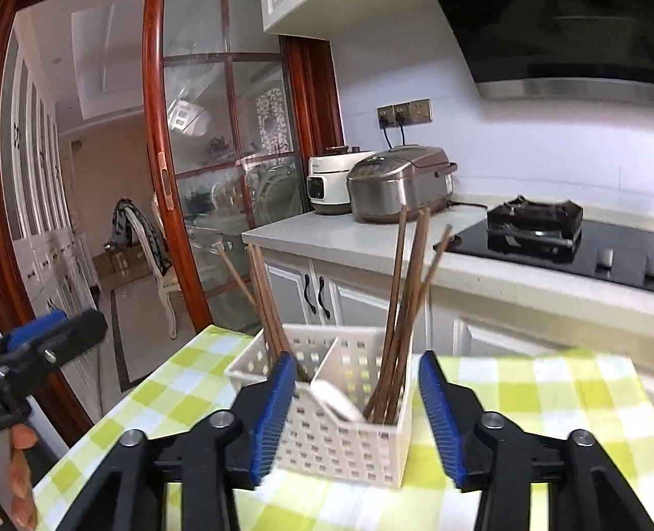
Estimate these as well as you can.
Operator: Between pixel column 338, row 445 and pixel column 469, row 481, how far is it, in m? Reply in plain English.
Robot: A straight line from pixel column 469, row 481 to pixel column 338, row 445 would be 0.207 m long.
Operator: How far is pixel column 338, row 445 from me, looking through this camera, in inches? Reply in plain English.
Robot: Pixel column 338, row 445 appears at a camera distance of 9.4 in.
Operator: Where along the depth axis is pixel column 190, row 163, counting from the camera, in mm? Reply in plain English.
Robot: The distance between the lens and pixel column 190, row 163 is 1122 mm.
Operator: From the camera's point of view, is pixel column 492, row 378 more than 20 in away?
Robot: no
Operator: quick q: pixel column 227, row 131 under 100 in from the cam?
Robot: yes
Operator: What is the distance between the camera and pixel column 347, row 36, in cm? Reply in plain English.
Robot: Relative to the camera, pixel column 347, row 36 sits at a depth of 116.4 cm.
